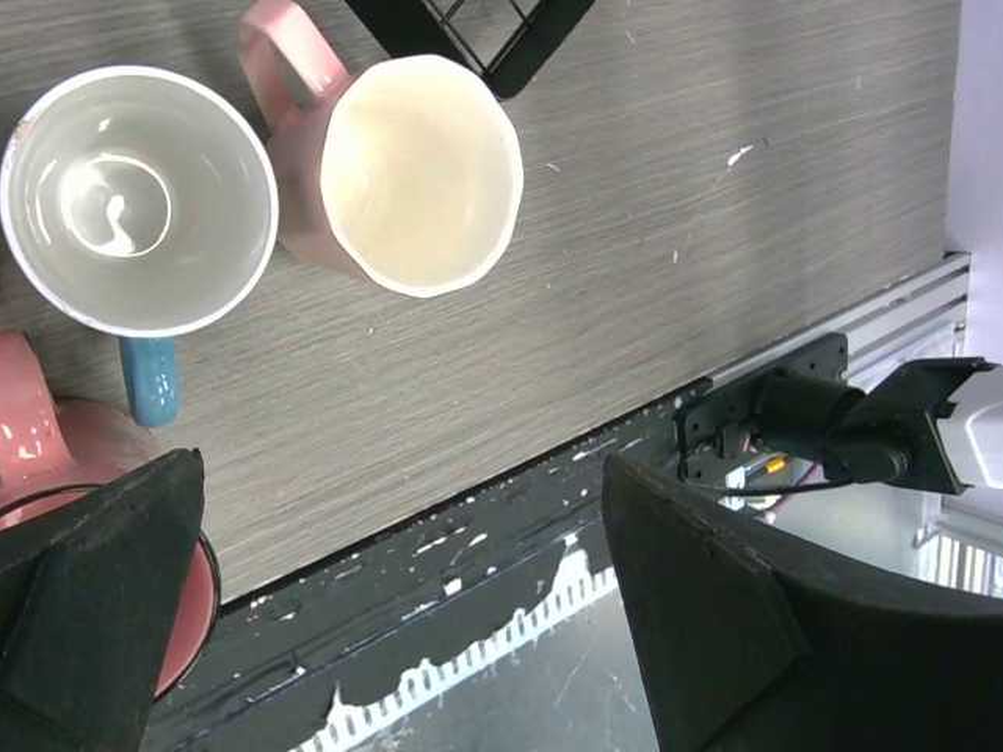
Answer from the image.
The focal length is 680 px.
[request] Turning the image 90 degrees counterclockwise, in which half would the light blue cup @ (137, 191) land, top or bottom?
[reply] bottom
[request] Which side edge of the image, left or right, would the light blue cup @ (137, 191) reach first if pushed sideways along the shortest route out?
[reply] left
